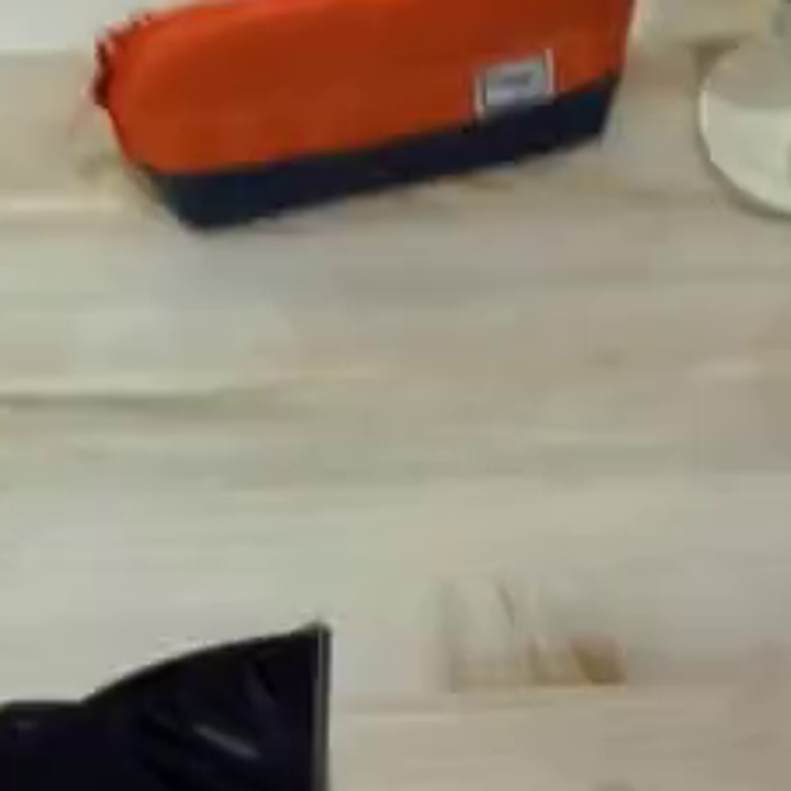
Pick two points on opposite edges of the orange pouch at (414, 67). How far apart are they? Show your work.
True size ≈ 22.9 cm
Edge pixels: (118, 132), (628, 22)
Apparent size = √((628 - 118)² + (132 - 22)²) = 522 px
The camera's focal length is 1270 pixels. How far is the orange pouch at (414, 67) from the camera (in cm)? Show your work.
Depth = focal length · true size / apparent size = 1270 · 22.9 / 522 = 55.7 cm
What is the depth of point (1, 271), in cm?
58.1
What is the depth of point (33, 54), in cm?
62.2
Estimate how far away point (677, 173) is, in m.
0.598
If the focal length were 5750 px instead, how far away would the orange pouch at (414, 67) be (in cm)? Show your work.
Depth = focal length · true size / apparent size = 5750 · 22.9 / 522 = 252.3 cm
